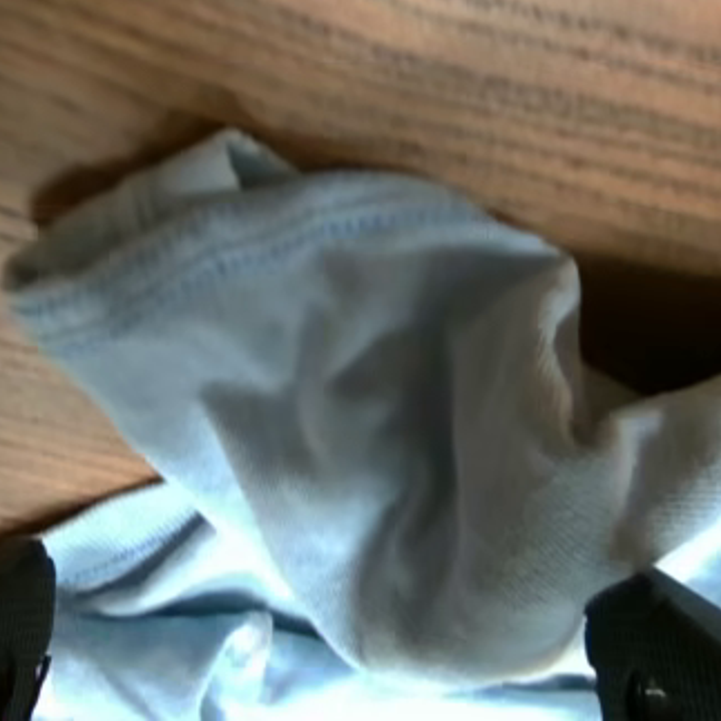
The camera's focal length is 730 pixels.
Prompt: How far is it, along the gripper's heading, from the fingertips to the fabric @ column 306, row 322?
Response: That'd be 1.6in.

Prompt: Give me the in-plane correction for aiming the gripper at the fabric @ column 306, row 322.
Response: 0.1in left and 0.7in up to line up with the fabric @ column 306, row 322.

